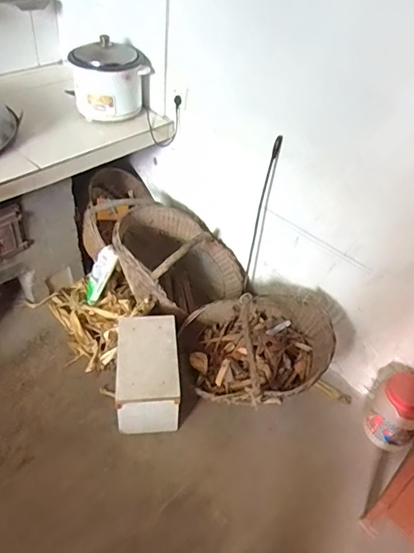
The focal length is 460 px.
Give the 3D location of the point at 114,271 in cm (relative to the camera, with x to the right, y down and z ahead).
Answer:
(-41.2, -2.4, 206.3)

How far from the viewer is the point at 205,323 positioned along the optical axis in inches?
72.22

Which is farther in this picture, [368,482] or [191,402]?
[191,402]

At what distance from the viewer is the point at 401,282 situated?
1561 mm

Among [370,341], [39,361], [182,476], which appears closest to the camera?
[182,476]

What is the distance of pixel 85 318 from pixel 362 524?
1.294 meters

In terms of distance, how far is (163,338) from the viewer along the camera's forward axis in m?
1.651

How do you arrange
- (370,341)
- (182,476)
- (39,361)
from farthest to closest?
(39,361)
(370,341)
(182,476)

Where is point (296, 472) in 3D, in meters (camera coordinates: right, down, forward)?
(0.307, 0.667, 1.619)

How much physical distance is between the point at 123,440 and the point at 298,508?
24.72 inches

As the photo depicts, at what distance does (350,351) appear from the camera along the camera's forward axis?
187.7 cm

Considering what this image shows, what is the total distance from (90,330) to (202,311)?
522 millimetres

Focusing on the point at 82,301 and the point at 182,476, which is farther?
the point at 82,301

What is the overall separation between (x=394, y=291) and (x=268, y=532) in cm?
88.5

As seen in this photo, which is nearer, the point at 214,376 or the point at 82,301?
the point at 214,376

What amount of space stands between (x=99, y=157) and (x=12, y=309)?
872mm

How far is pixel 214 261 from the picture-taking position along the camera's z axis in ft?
7.011

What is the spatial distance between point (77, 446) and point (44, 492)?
16.8 centimetres

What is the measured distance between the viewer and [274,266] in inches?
75.89

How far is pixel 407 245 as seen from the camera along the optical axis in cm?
149.5

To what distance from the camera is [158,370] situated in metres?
1.568

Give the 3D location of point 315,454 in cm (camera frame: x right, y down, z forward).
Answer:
(38.2, 62.4, 166.4)

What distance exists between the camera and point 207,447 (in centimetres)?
164.3
